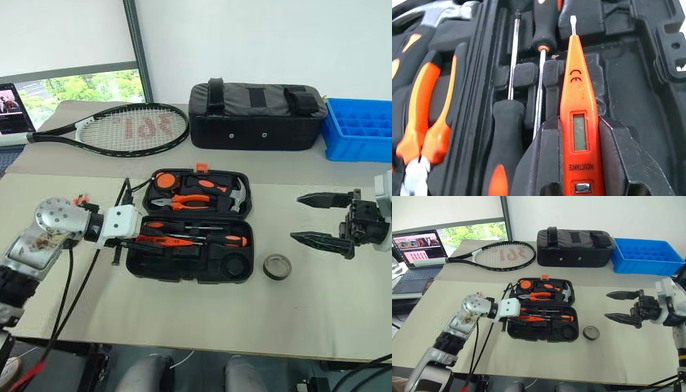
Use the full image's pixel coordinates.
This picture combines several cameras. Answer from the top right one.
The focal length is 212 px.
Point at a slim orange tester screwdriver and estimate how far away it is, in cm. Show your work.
Location: (578, 96)
Edges: (561, 125), (598, 124)
Span in the image = √((598 − 561)² + (125 − 124)²) = 37 px
Actual span ≈ 1.5 cm
Distance from the camera = focal length × actual span / span in the image = 212 × 1.5 / 37 = 8.6 cm
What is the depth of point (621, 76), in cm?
14.9
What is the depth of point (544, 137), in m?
0.076
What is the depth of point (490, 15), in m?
0.184
